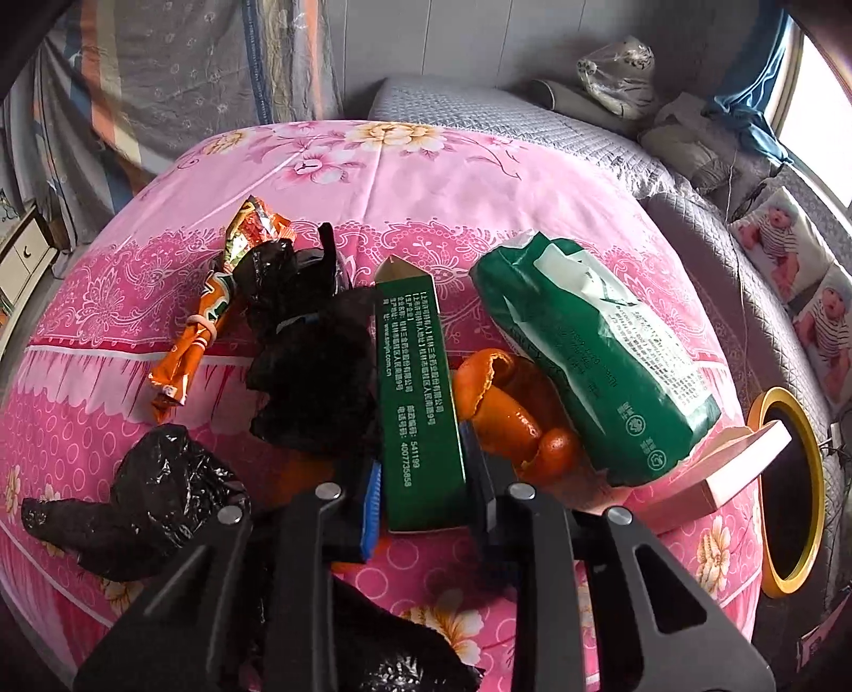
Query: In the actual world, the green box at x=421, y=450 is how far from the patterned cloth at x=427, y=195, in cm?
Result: Approximately 24.9 cm.
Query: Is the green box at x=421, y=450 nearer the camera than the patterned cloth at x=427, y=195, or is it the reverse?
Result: The green box is nearer.
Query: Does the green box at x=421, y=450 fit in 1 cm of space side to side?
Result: no
